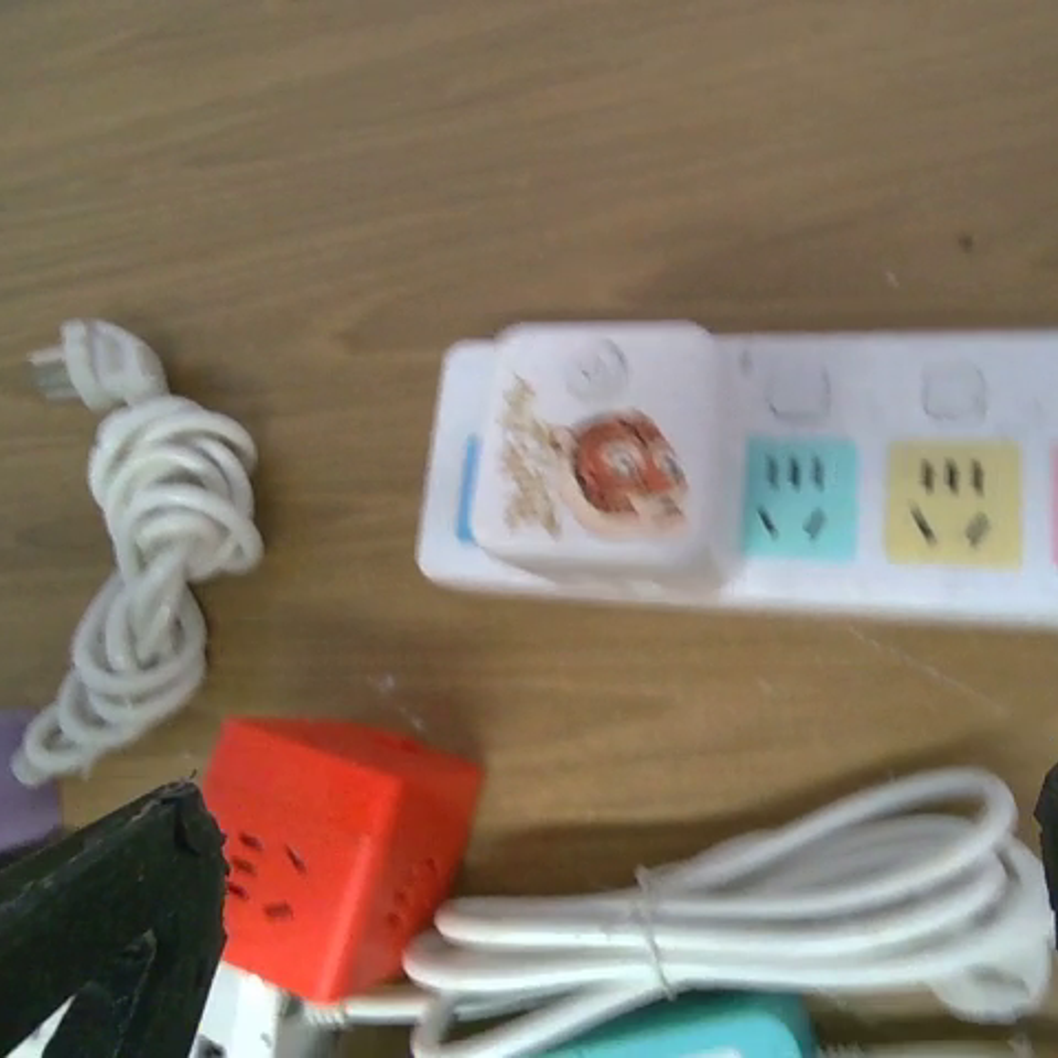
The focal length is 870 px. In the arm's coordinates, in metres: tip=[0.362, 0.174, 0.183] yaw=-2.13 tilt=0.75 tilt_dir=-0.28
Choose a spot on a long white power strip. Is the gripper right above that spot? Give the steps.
Long white power strip: at (1039, 479)
Going straight down, the gripper lands at: (781, 785)
Gap right in the image ≈ 0.074 m
Gap up in the image ≈ 0.077 m
Image right, in the arm's axes = (cos(yaw), sin(yaw)) = (cos(-2.13), sin(-2.13)) = (-0.531, -0.848)
Image up, in the arm's axes = (-sin(yaw), cos(yaw)) = (0.848, -0.531)
Move = gap right × image right + gap up × image up = 0.074 × (-0.531, -0.848) + 0.077 × (0.848, -0.531) = (0.026, -0.104) m
Goal = tip + move = (0.362, 0.174) + (0.026, -0.104) = (0.388, 0.070) m
Length of the move = √(0.026² + (-0.104)²) = 0.107 m
Lined up (within 0.02 m)? 0.107 ≥ 0.02, so no
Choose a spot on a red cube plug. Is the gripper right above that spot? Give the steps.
Red cube plug: at (344, 816)
Going straight down, the gripper lands at: (781, 785)
Gap right in the image ≈ -0.107 m
Gap up in the image ≈ -0.006 m
Image right, in the arm's axes = (cos(yaw), sin(yaw)) = (cos(-2.13), sin(-2.13)) = (-0.531, -0.848)
Image up, in the arm's axes = (-sin(yaw), cos(yaw)) = (0.848, -0.531)
Move = gap right × image right + gap up × image up = -0.107 × (-0.531, -0.848) + (-0.006) × (0.848, -0.531) = (0.052, 0.094) m
Goal = tip + move = (0.362, 0.174) + (0.052, 0.094) = (0.414, 0.268) m
Length of the move = √(0.052² + 0.094²) = 0.107 m
Lined up (within 0.02 m)? 0.107 ≥ 0.02, so no
